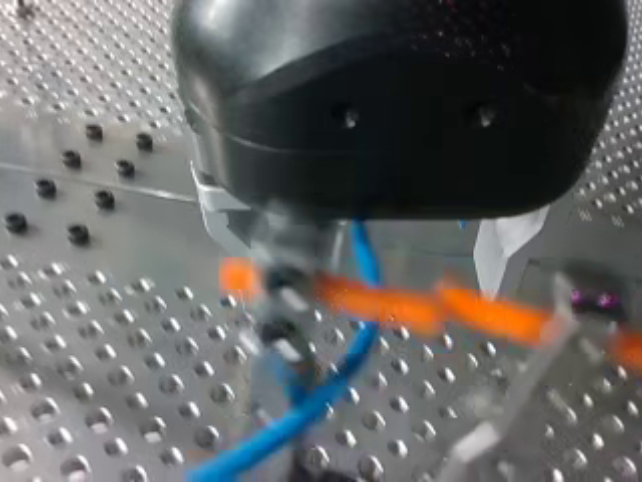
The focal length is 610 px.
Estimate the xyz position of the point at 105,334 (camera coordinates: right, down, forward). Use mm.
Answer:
(-89, 39, 253)

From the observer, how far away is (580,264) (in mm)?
331

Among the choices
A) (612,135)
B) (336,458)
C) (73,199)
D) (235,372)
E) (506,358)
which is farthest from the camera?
(612,135)

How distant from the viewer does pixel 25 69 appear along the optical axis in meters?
0.418

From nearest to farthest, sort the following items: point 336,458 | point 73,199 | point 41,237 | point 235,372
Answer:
point 336,458 → point 235,372 → point 41,237 → point 73,199

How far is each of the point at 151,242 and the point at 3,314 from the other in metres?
0.073

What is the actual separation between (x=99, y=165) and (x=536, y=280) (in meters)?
0.246

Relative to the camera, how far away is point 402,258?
0.316 metres

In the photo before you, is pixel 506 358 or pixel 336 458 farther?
pixel 506 358

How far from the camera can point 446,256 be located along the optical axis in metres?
0.322

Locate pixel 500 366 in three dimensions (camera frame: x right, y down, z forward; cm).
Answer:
(7.9, 5.5, 26.7)

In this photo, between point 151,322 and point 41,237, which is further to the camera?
point 41,237

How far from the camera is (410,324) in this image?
279mm

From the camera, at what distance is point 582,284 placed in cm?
31.8

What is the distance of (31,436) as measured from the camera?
0.700 feet

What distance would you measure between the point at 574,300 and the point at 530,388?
0.232ft

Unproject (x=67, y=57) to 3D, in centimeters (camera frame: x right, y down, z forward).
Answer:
(-17.9, -13.0, 43.9)

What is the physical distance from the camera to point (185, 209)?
323mm

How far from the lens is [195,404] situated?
23.2 cm

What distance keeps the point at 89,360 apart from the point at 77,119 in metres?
0.190

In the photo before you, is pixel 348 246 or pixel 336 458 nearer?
pixel 336 458

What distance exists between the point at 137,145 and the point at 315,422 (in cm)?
20.9

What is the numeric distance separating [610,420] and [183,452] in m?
0.173
